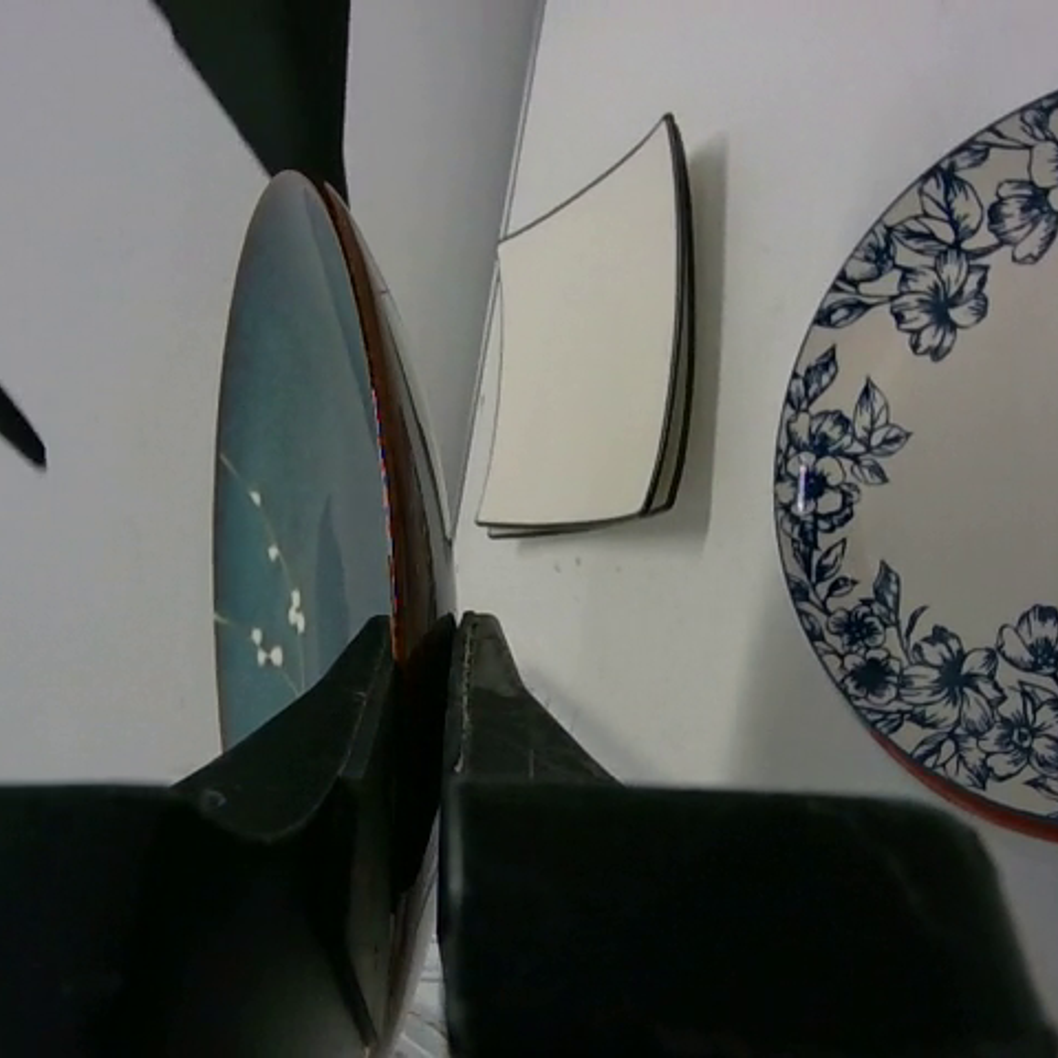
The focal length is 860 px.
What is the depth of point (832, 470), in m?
0.333
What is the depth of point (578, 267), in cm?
53.1
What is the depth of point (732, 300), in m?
0.438
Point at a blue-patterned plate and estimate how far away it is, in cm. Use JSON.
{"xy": [964, 446], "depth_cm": 29.0}
